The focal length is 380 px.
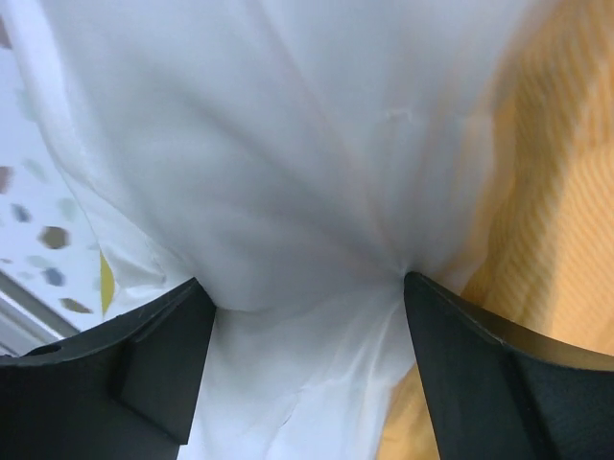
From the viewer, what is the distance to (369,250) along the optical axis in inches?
5.75

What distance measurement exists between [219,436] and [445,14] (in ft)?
0.623

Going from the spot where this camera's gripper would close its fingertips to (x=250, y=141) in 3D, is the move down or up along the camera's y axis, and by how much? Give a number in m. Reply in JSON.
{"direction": "up", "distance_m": 0.051}

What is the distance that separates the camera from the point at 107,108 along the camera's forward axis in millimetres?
133

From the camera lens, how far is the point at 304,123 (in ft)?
0.428

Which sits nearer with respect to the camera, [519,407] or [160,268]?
[519,407]

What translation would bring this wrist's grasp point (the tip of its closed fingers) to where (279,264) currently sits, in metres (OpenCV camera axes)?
(-0.012, -0.007, -0.003)

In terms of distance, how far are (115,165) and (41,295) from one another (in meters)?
0.161

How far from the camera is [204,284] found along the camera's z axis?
137 mm

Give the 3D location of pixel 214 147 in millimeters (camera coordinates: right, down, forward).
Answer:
(-35, -31, 133)

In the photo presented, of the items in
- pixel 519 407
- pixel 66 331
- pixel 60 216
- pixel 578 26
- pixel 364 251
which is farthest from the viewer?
pixel 66 331

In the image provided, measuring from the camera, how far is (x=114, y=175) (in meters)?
0.139

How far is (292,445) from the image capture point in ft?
0.566

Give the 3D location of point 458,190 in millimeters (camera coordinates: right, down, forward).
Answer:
(52, -17, 138)

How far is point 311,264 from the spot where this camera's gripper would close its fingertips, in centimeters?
0.7

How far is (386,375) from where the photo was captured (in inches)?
6.32

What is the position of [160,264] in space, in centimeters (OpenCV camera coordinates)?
(-6.0, 1.1, 14.7)

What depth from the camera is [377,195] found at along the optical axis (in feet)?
0.454

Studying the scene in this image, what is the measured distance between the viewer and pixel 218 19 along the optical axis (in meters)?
0.122

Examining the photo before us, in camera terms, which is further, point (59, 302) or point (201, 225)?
point (59, 302)

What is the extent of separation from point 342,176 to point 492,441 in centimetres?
9.0

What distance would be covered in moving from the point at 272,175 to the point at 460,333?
3.15 inches

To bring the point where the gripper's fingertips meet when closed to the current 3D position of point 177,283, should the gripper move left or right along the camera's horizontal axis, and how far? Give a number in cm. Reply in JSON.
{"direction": "left", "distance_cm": 5.3}

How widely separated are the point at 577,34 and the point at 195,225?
136mm

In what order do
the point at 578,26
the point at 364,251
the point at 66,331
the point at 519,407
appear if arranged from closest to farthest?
the point at 519,407
the point at 578,26
the point at 364,251
the point at 66,331

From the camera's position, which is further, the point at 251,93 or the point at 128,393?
the point at 251,93

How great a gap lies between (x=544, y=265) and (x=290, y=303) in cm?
9.2
